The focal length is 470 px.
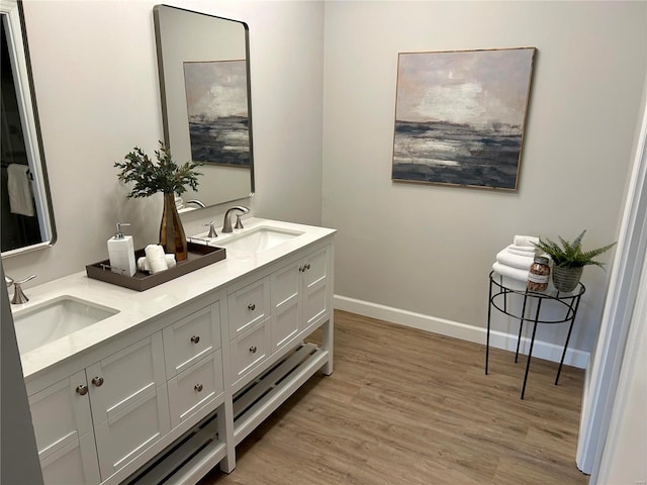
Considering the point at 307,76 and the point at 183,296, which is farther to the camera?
the point at 307,76

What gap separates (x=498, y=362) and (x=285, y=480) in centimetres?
154

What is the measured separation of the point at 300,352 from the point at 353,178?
124cm

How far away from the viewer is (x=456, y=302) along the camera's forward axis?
121 inches

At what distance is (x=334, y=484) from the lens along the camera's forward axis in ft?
6.36

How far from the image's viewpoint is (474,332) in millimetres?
3053

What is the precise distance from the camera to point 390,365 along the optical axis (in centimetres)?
281

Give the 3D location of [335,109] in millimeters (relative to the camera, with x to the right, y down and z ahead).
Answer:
(78, -886, 3143)

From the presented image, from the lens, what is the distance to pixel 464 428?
2.27m

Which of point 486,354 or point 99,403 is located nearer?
point 99,403

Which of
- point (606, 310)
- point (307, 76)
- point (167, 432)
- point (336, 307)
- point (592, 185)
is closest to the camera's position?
point (167, 432)

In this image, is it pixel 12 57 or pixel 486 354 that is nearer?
pixel 12 57

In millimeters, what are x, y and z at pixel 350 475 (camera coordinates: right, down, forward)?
(113, 980, 1983)

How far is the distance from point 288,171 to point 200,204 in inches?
31.0

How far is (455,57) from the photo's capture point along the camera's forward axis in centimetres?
267

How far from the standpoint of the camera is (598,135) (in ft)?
8.00

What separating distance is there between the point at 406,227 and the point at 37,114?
2.16 metres

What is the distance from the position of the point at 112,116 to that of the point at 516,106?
203cm

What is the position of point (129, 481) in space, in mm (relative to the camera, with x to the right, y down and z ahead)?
(-713, 880, 1735)

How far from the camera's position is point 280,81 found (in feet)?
9.01

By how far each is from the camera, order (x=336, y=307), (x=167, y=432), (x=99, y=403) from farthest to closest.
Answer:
(x=336, y=307) > (x=167, y=432) > (x=99, y=403)

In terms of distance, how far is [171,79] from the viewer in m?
2.06

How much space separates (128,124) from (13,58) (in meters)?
0.47
